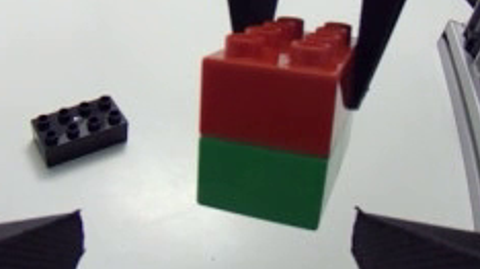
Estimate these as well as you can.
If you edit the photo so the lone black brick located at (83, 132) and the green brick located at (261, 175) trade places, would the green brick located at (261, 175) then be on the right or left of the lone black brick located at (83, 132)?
left
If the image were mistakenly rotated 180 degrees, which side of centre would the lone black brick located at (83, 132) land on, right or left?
right
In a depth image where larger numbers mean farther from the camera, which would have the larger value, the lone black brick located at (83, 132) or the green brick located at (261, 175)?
the lone black brick
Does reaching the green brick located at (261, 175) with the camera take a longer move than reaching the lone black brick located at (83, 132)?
no
